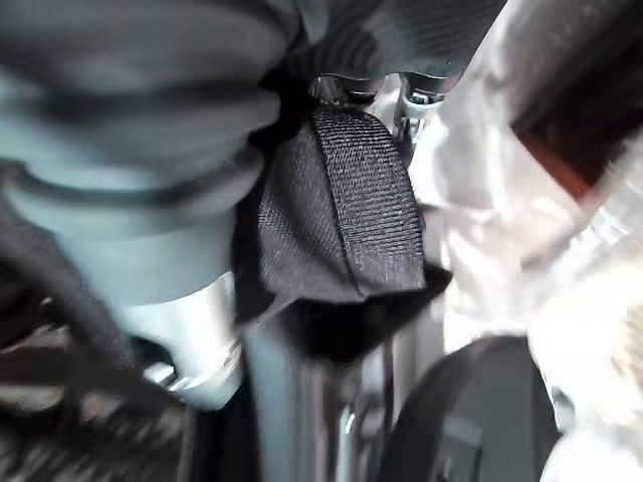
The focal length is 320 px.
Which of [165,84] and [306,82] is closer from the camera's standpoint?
[165,84]

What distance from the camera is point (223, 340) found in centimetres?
9.5

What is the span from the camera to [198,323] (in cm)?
8.8

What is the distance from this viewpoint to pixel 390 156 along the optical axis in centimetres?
8.3

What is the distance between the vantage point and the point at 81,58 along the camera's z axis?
0.041 metres

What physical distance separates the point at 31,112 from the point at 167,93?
1.8 centimetres

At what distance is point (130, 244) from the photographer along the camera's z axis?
0.064 meters

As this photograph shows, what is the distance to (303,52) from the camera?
0.067 m

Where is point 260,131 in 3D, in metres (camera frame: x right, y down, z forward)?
(-0.011, -0.031, 0.078)

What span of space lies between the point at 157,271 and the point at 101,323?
0.092 feet

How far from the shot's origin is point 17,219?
75mm

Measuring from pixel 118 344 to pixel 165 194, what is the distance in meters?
0.053

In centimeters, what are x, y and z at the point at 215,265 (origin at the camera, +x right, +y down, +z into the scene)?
(-2.2, 0.2, 7.7)

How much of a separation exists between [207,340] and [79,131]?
0.063 meters

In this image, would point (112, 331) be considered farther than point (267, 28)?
Yes

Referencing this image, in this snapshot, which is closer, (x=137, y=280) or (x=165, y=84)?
(x=165, y=84)

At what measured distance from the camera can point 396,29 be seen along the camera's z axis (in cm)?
6.7

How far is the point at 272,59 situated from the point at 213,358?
3.20 inches

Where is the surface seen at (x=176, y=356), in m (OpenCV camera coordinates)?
(-0.038, 0.029, 0.092)

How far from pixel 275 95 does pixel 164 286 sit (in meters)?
0.049

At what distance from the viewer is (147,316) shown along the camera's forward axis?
0.082 meters
